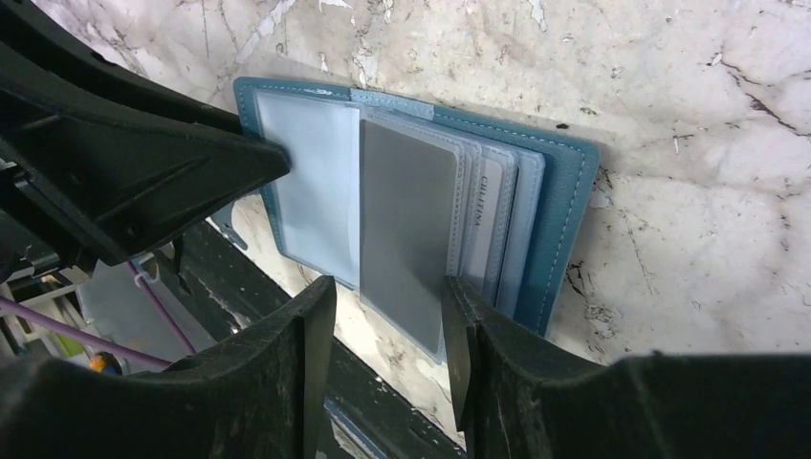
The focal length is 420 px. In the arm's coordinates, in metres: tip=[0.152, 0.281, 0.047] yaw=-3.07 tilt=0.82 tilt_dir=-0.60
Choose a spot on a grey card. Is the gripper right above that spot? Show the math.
Grey card: pixel (409, 166)
Where the gripper would land: (423, 263)
Gap right in the picture ≈ -0.005 m
Gap up in the picture ≈ 0.037 m
Picture right, in the arm's axes = (cos(yaw), sin(yaw)) = (cos(-3.07), sin(-3.07)) = (-0.997, -0.072)
Picture up, in the arm's axes = (-sin(yaw), cos(yaw)) = (0.072, -0.997)
Move = gap right * picture right + gap up * picture up = -0.005 * (-0.997, -0.072) + 0.037 * (0.072, -0.997) = (0.008, -0.037) m
New position = tip + move = (0.152, 0.281) + (0.008, -0.037) = (0.160, 0.244) m
Distance to move = sqrt(0.008^2 + (-0.037)^2) = 0.038 m
Lined up (within 0.02 m)? 0.038 >= 0.02, so no
